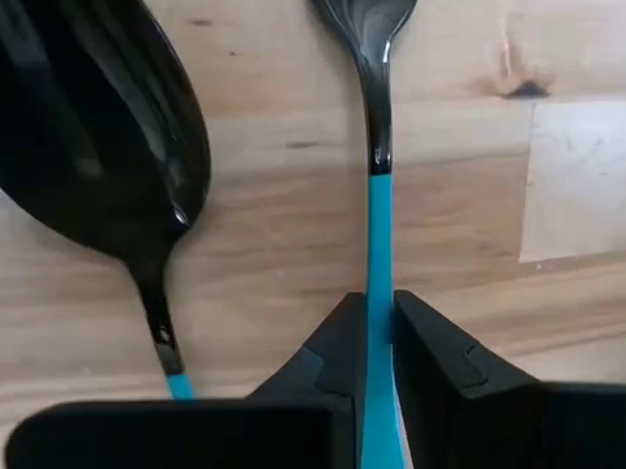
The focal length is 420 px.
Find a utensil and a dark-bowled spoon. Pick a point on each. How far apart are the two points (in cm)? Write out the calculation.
Utensil: at (367, 21), depth ≈ 9.1 cm
Dark-bowled spoon: at (61, 84), depth ≈ 7.7 cm
Gap in the image plane ≈ 6.0 cm
Depth gap = 9.1 - 7.7 = 1.4 cm
Total distance = √(gap in the image plane² + depth gap²) = √(6.0² + 1.4²) = 6.2 cm
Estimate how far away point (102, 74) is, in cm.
7.8
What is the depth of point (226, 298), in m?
0.103
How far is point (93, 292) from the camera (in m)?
0.097
